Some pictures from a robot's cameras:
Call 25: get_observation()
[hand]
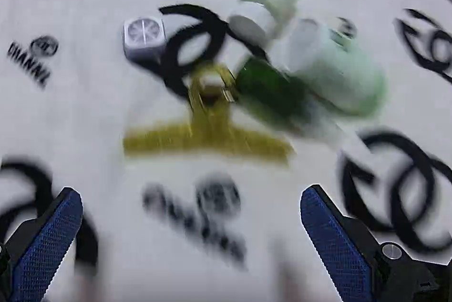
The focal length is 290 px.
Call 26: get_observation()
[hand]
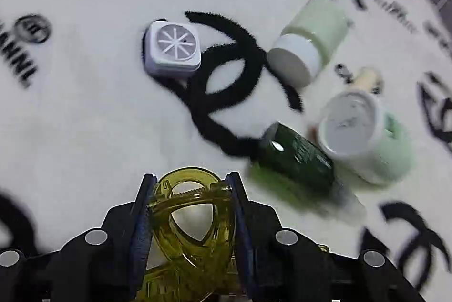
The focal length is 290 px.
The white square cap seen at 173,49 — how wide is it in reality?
~3.4 cm
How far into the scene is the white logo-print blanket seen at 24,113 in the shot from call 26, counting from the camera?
~14.1 cm
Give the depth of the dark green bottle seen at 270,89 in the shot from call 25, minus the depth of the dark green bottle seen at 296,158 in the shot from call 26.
3.7 cm
